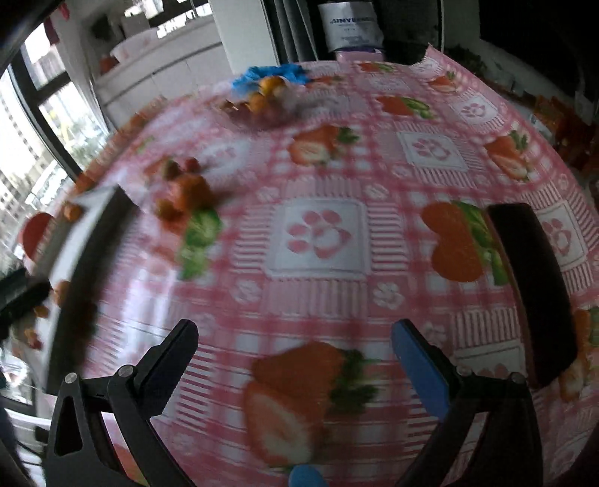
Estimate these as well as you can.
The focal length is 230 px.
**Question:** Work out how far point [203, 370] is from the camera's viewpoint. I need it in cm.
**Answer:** I'd say 13.6 cm.

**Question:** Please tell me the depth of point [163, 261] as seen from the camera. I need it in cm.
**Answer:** About 19.1 cm.

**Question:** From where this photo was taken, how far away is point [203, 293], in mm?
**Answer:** Maybe 166 mm.

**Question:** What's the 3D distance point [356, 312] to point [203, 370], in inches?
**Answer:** approx 4.4 in

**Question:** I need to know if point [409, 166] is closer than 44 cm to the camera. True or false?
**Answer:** True

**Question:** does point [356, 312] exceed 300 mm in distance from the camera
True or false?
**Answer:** False

